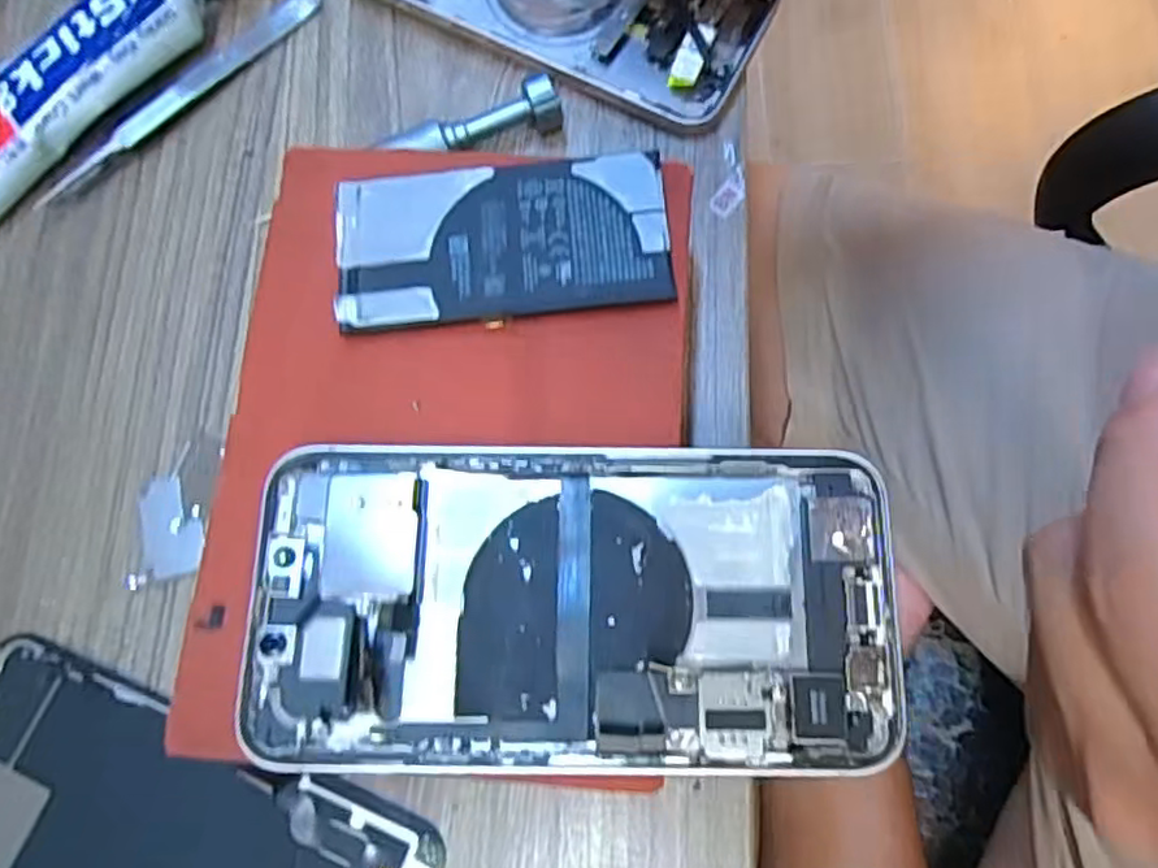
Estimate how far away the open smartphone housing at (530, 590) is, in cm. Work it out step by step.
Opposite edges: (245, 620), (899, 628)
Actual size ≈ 15.1 cm
Apparent size = √((899 − 245)² + (628 − 620)²) = 654 px
Focal length ≈ 790 px
Depth = focal length × actual size / apparent size = 790 × 15.1 / 654 = 18.2 cm
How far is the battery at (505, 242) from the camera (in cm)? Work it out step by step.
Opposite edges: (336, 259), (669, 227)
Actual size ≈ 8.8 cm
Apparent size = √((669 − 336)² + (259 − 227)²) = 335 px
Depth = focal length × actual size / apparent size = 790 × 8.8 / 335 = 20.8 cm
